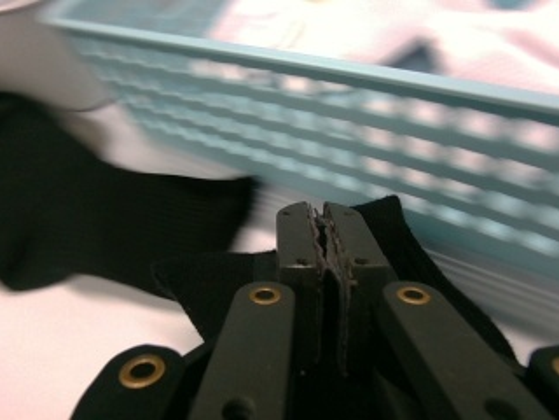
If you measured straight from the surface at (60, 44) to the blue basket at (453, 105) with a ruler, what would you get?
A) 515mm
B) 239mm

B) 239mm

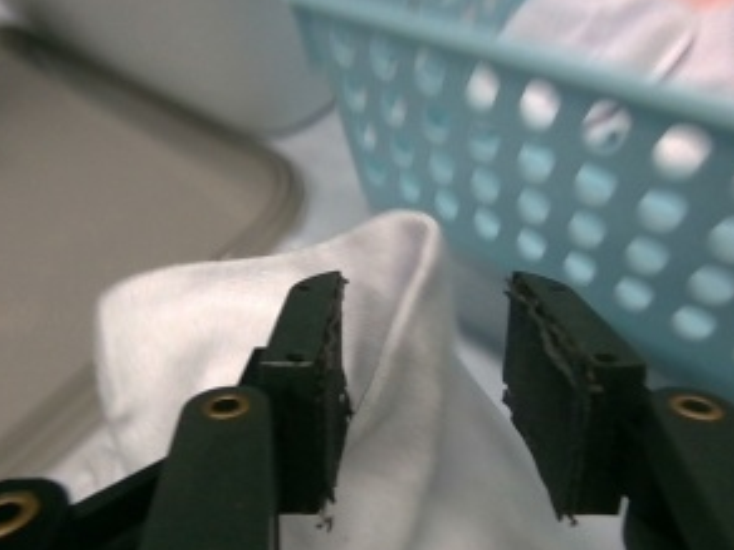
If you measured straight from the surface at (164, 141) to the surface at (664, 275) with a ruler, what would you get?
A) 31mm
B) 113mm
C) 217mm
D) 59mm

C) 217mm

